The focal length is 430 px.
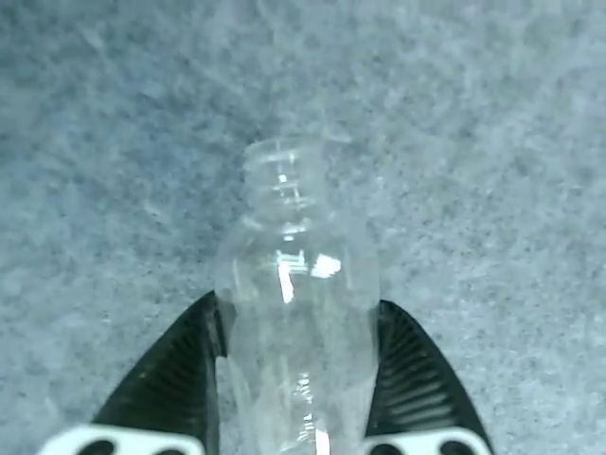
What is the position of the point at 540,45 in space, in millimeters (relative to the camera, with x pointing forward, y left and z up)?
(121, -64, 51)

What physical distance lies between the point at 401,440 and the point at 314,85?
0.09 metres

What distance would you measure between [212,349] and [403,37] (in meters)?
0.10

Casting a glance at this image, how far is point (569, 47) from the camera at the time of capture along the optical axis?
0.12 meters

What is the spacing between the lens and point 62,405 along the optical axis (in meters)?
0.14

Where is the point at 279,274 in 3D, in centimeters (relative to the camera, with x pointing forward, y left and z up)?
(12.2, 1.0, -1.3)

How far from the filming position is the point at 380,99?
0.12 meters

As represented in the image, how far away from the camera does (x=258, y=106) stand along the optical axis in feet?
0.39

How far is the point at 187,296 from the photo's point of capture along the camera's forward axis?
13.4 cm

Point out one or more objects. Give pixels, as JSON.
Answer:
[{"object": "clear bottle", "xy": [295, 295]}]

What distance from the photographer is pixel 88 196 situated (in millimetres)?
123

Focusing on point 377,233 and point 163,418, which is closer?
point 163,418

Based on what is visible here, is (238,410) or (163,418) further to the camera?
(238,410)

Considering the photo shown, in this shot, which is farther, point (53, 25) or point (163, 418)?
point (53, 25)

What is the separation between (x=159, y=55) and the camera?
0.11 metres

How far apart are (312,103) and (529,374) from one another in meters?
0.12

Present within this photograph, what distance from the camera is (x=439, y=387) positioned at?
0.282 ft

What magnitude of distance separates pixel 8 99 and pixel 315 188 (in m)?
0.09
